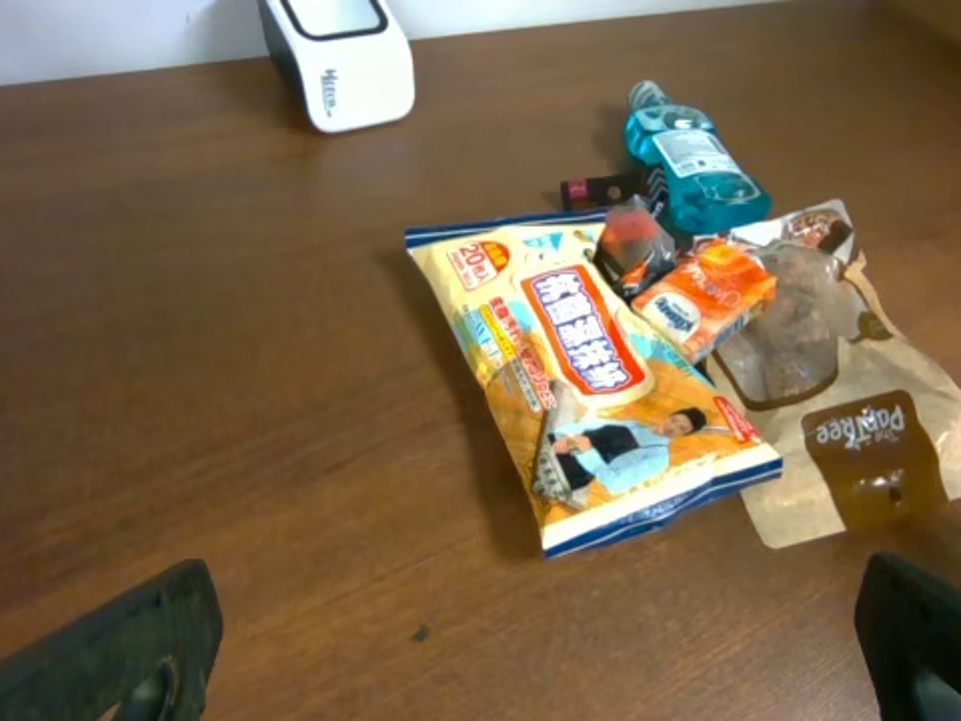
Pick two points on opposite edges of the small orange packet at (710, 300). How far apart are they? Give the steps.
Physical span ≈ 5.7 cm
Edge pixels: (678, 262), (736, 331)
Apparent span = √((736 − 678)² + (331 − 262)²) = 90 px
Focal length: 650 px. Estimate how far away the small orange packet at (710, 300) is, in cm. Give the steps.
Depth = focal length × physical span / apparent span = 650 × 5.7 / 90 = 41.2 cm
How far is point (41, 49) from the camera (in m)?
0.49
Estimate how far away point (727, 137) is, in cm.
60.8
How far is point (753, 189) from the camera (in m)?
0.49
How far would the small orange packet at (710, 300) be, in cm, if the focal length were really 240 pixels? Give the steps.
Depth = focal length × physical span / apparent span = 240 × 5.7 / 90 = 15.2 cm
